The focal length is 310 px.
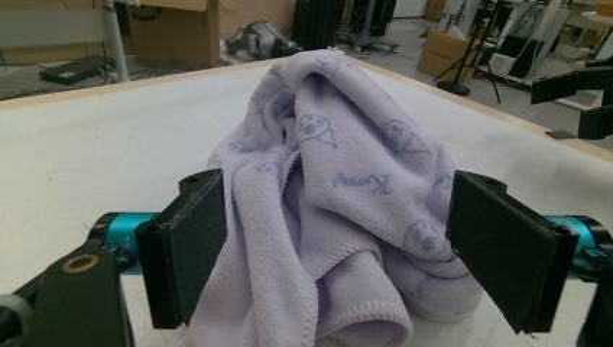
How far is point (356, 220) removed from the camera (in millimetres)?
141

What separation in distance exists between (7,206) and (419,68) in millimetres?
3071

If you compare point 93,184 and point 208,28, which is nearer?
point 93,184

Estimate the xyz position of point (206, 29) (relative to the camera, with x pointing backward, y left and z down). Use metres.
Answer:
(-2.017, 0.651, -0.930)

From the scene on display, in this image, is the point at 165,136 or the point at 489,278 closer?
the point at 489,278

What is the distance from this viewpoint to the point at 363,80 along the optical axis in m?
0.164

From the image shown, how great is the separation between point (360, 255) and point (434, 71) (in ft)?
9.747

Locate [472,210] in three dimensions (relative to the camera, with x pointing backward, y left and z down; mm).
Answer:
(-88, -47, 10)

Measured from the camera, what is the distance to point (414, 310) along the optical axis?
173 millimetres

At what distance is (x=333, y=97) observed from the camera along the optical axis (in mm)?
171

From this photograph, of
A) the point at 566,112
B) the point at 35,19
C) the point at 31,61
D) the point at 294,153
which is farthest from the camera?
the point at 566,112

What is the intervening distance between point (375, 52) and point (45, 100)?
3.252 metres

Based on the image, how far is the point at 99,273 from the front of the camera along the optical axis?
56mm

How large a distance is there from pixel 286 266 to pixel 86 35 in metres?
1.979

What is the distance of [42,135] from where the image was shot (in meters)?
0.268

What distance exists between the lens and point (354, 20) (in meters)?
3.499

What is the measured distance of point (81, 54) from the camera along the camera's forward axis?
196.7cm

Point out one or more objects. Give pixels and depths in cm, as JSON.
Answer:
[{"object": "towel", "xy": [340, 145], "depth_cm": 15.4}]
